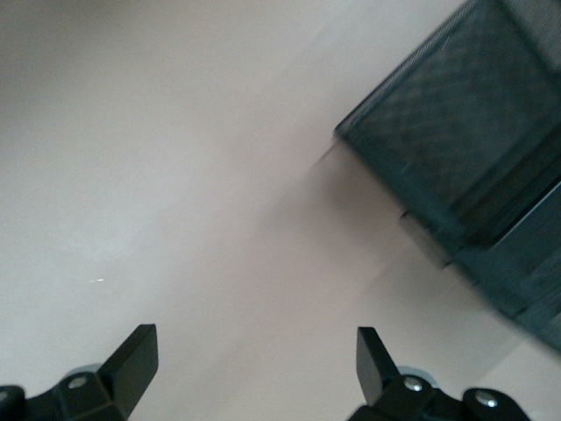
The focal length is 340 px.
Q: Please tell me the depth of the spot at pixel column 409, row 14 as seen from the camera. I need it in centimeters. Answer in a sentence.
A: The z-distance from the camera to the spot at pixel column 409, row 14 is 38.4 centimeters.
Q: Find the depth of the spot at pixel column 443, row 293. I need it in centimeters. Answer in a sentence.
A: The range from the camera to the spot at pixel column 443, row 293 is 43.9 centimeters.
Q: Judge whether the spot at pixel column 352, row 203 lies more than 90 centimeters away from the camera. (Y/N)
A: N.
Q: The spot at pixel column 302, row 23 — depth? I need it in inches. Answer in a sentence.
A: The distance from the camera to the spot at pixel column 302, row 23 is 14.8 inches.
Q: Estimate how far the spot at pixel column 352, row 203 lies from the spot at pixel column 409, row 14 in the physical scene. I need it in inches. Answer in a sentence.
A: The 3D distance between the spot at pixel column 409, row 14 and the spot at pixel column 352, row 203 comes to 8.9 inches.
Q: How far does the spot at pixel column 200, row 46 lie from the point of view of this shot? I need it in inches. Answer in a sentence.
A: In this image, the depth of the spot at pixel column 200, row 46 is roughly 14.6 inches.
